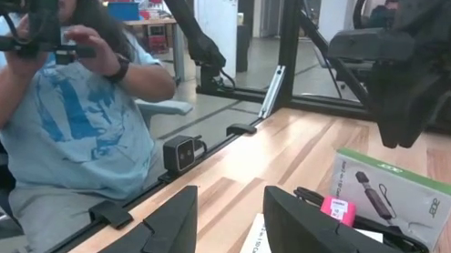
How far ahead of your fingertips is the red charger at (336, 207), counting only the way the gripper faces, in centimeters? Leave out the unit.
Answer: 17.7
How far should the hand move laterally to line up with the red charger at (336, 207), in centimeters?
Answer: right: 13.2
